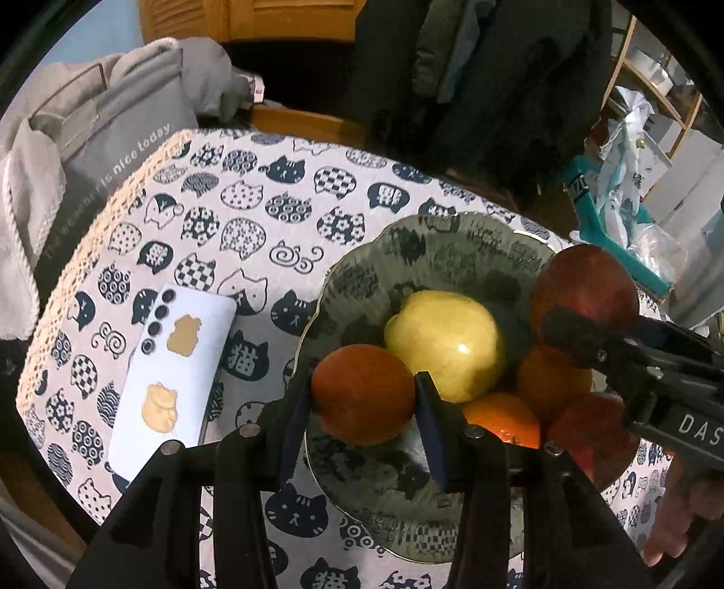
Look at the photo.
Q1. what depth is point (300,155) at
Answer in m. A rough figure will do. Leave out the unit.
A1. 0.25

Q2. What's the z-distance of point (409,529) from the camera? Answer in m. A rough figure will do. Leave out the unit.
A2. 0.14

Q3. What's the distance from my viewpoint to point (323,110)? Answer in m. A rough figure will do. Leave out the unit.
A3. 0.59

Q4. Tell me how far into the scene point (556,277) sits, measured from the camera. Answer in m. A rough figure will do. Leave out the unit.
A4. 0.11

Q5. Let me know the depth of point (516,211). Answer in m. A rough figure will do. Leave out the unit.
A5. 0.58

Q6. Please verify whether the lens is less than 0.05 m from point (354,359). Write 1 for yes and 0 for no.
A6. 0

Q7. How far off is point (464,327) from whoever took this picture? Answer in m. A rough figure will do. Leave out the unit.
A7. 0.15

